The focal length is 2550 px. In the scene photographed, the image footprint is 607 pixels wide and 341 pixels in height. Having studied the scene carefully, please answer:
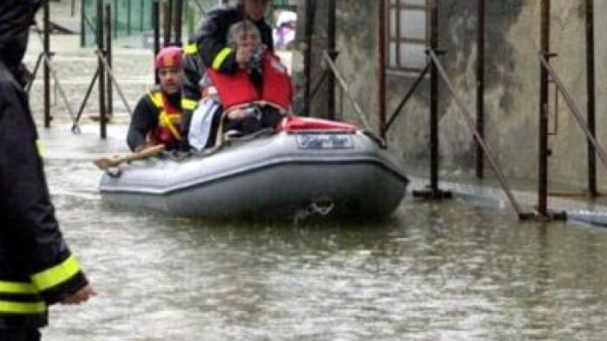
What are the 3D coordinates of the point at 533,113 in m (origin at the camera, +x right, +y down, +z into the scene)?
(2.05, -0.50, 22.74)

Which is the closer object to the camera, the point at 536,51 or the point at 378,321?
the point at 378,321

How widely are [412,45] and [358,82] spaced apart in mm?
1130

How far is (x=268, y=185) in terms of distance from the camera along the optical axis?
18.9m

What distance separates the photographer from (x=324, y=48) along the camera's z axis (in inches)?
1015

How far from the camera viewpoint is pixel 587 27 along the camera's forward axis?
20.1m

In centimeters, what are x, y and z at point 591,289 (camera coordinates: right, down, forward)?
(176, 72, 1562)

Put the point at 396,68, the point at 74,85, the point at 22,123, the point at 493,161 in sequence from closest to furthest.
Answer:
the point at 22,123 → the point at 493,161 → the point at 396,68 → the point at 74,85

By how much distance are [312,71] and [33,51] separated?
71.8ft

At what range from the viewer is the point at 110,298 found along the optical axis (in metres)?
14.9

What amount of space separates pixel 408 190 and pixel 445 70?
232 cm

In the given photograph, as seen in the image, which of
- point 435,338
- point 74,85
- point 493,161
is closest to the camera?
point 435,338

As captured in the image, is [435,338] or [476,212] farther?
[476,212]

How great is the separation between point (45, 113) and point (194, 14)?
20885mm

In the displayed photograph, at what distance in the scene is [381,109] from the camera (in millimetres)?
21901

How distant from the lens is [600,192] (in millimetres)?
21258

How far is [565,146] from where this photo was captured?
22326 millimetres

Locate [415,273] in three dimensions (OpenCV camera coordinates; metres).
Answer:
(0.71, 0.66, 16.39)

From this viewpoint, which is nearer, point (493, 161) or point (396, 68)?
point (493, 161)

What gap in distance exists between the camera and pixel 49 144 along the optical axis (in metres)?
27.5

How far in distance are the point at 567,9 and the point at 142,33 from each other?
32.7 metres

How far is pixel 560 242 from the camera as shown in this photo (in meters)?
18.1

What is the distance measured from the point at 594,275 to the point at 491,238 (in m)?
2.22
